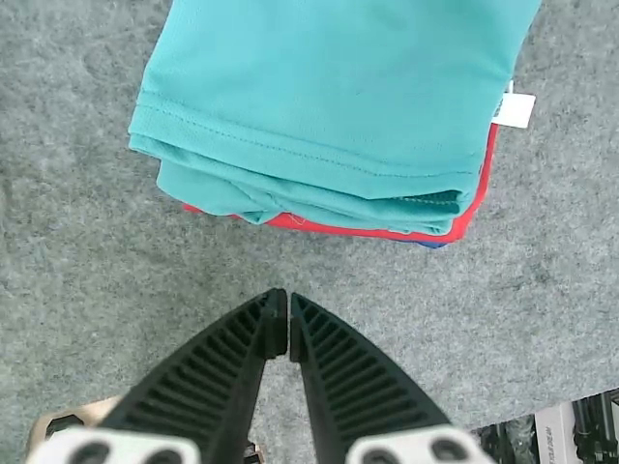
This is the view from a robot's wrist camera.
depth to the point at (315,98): 17.6cm.
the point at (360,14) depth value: 17.1cm.
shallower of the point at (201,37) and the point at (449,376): The point at (201,37).
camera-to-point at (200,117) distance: 17.8cm.
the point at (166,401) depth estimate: 8.7cm.
